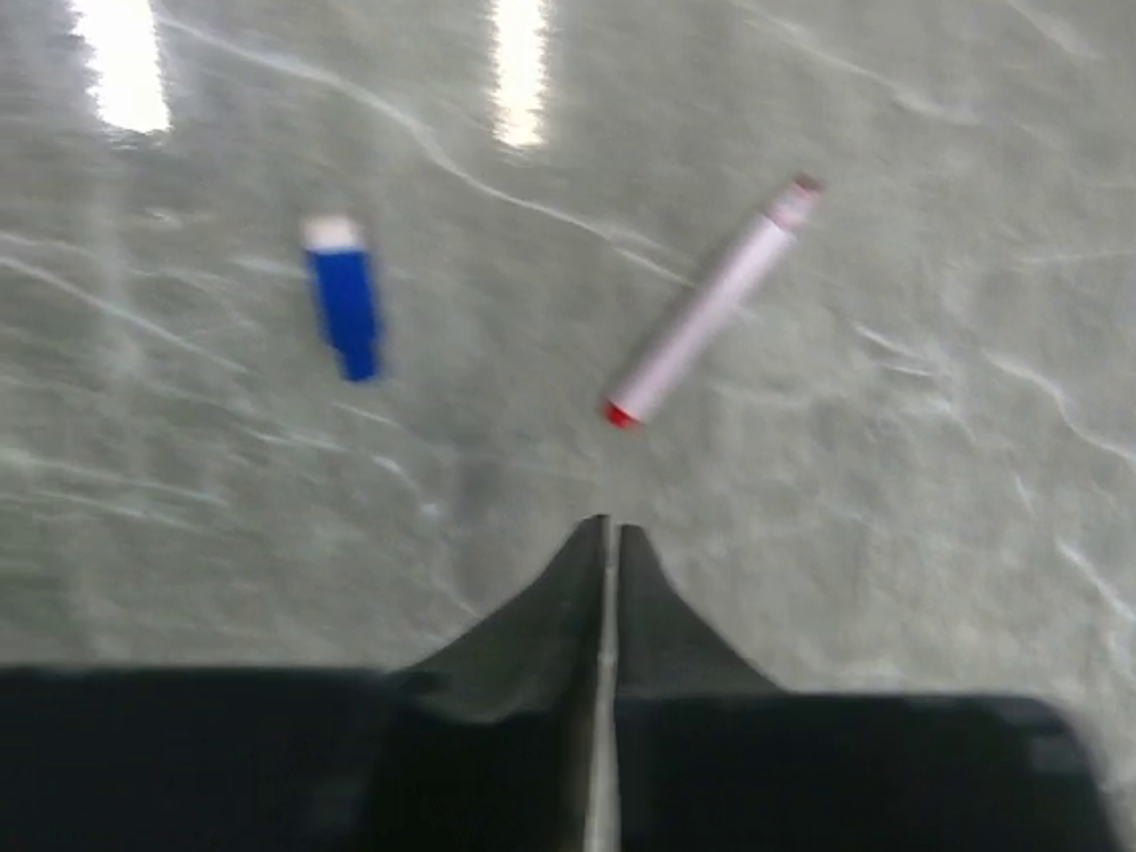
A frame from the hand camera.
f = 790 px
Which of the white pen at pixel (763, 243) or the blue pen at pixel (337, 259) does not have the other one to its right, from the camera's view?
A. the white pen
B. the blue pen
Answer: A
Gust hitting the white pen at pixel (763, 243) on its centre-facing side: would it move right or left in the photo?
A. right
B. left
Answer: A
